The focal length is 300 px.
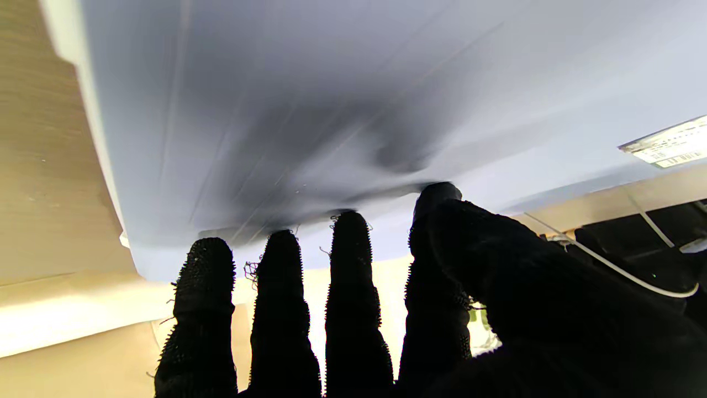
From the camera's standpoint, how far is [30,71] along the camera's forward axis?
7.4 cm

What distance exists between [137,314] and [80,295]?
68 millimetres

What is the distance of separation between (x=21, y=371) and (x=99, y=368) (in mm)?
74

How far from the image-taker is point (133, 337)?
0.398m

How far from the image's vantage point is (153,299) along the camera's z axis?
407mm

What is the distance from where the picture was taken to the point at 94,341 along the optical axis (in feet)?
1.240

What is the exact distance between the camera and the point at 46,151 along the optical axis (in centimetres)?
10.7

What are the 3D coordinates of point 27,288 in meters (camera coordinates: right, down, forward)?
(-0.375, 0.105, 0.345)

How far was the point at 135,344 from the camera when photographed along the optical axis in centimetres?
39.6

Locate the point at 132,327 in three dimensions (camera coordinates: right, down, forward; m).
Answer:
(-0.290, 0.174, 0.403)

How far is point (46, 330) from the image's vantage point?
0.348 metres

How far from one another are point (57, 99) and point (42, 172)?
0.189ft

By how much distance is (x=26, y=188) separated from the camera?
13.0 centimetres

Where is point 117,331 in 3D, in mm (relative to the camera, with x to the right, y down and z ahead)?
(-304, 176, 394)

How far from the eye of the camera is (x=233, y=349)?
0.444 meters

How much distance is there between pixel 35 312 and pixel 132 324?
3.95 inches
